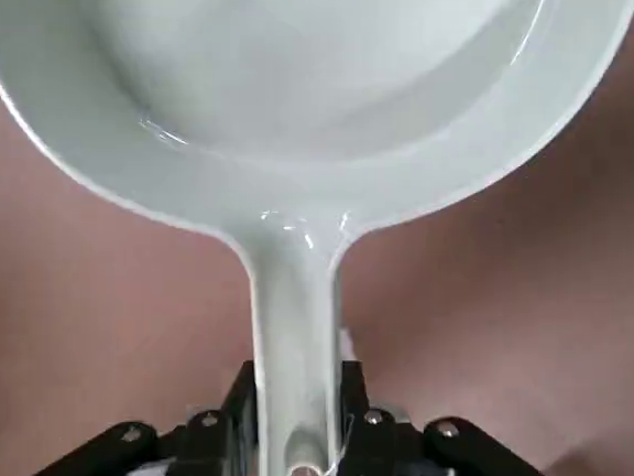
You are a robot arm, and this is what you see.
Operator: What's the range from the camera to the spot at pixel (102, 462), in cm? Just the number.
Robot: 9.6
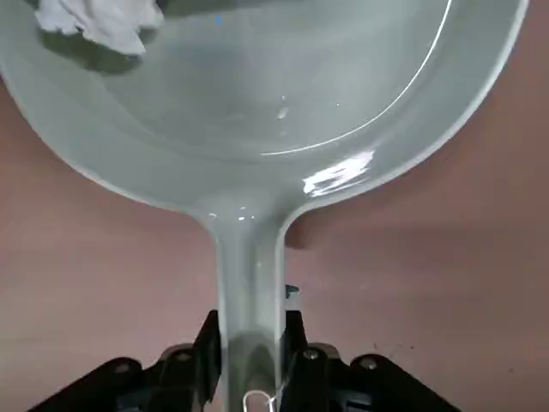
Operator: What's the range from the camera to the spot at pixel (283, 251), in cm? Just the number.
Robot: 14.1
